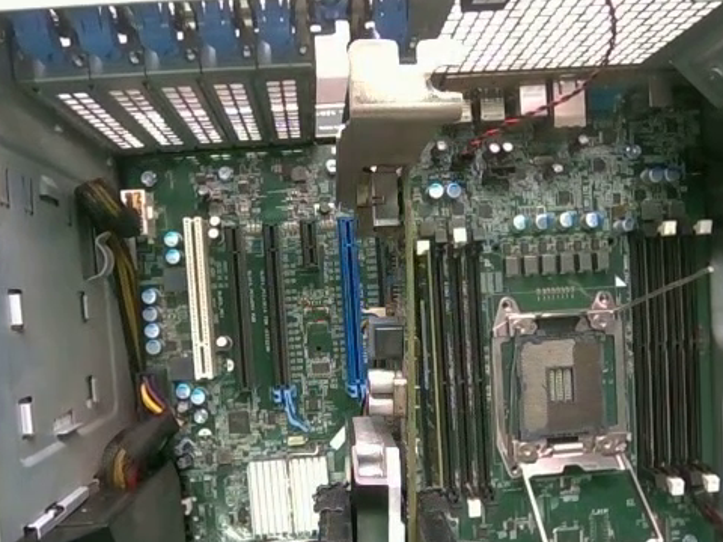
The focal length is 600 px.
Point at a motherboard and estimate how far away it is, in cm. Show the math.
Pixel: (547, 225)
Opposite edges: (152, 375), (707, 339)
Size in pixels = √((707 - 152)² + (375 - 339)²) = 556 px
Physical size ≈ 31.2 cm
Distance from the camera = focal length · physical size / size in pixels = 600 · 31.2 / 556 = 33.7 cm
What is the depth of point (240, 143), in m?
0.316
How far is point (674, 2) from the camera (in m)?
0.231
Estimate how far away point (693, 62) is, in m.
0.272
